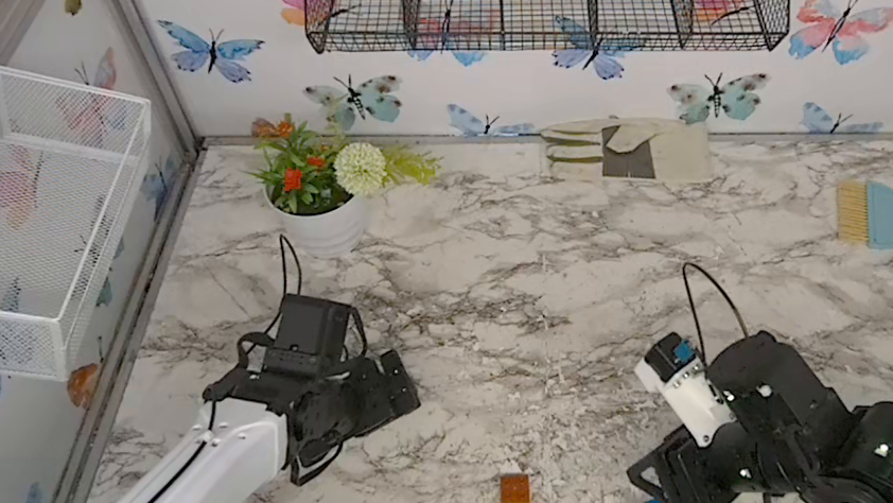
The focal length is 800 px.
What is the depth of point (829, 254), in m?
1.10
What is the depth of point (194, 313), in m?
1.04
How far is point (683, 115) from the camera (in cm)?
125.7
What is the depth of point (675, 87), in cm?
121.1
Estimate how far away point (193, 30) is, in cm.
112.1
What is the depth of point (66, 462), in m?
0.96
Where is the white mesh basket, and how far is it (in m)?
(19, 208), 0.894 m
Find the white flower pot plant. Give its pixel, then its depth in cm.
(316, 184), 98.7 cm
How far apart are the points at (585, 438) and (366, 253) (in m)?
0.40
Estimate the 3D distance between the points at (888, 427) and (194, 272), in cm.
88.4
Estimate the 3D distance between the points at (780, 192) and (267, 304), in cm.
73.9
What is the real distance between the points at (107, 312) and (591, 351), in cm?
65.0
